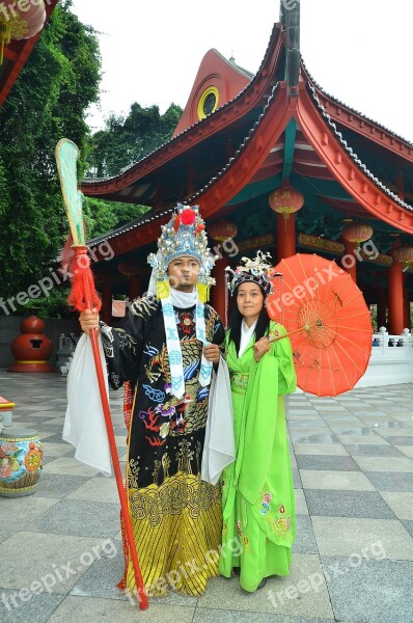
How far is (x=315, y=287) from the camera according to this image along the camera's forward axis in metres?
2.67

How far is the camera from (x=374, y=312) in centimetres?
2611

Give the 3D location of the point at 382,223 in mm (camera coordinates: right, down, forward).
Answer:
(3724, -1856, 9852)

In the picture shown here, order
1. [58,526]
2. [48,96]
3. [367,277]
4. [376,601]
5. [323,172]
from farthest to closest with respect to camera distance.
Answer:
[367,277] > [48,96] > [323,172] > [58,526] > [376,601]

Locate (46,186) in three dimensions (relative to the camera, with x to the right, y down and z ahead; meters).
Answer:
(-4.34, -3.38, 12.59)

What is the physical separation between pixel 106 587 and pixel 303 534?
129cm

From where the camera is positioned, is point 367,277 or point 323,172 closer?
point 323,172

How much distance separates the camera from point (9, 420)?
5.51m

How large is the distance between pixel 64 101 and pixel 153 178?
12.0ft

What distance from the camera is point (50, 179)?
500 inches

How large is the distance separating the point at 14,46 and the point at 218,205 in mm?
4369

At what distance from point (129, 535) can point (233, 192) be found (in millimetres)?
6783

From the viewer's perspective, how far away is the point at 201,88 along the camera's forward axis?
14391 millimetres

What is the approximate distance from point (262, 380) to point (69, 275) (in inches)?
43.5

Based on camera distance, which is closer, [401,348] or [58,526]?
[58,526]

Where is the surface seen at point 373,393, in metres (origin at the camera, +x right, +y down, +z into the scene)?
(3.61, 1.76, 10.08)

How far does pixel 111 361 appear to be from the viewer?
2299mm

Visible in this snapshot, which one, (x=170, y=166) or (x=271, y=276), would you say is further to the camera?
(x=170, y=166)

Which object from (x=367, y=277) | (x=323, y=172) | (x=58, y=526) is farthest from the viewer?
(x=367, y=277)

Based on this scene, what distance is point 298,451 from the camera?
5.07 m

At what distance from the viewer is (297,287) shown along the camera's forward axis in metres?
2.71

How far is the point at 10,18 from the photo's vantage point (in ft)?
13.2

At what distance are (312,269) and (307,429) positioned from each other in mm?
4009
